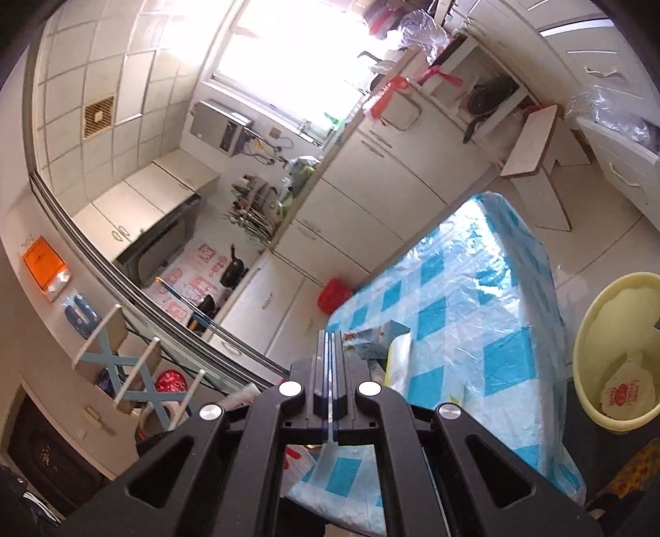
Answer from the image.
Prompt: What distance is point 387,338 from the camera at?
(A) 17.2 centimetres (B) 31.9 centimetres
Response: (B) 31.9 centimetres

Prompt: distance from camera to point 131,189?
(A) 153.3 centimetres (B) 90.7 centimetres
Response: (A) 153.3 centimetres

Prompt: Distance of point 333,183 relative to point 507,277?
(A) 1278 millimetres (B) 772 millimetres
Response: (A) 1278 millimetres

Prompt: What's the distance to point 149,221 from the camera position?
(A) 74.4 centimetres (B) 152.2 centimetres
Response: (B) 152.2 centimetres

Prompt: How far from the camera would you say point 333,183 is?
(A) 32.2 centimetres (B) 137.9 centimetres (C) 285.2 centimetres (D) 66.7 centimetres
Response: (B) 137.9 centimetres

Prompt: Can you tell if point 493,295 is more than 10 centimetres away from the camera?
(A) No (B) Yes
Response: (B) Yes

